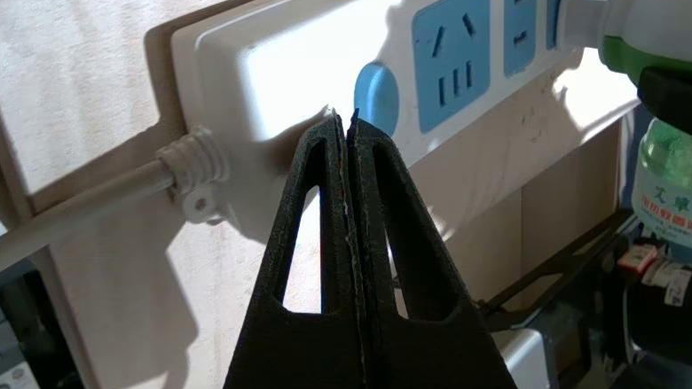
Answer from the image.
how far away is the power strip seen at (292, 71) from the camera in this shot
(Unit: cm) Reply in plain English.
12.5cm, roughly.
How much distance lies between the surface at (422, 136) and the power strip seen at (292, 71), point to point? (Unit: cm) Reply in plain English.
I'd say 5.2cm.
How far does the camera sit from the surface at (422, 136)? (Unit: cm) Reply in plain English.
16.4cm from the camera.
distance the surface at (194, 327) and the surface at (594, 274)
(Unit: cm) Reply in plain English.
Just about 43.1cm.
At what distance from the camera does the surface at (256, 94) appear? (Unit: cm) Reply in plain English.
Estimated at 12.0cm.
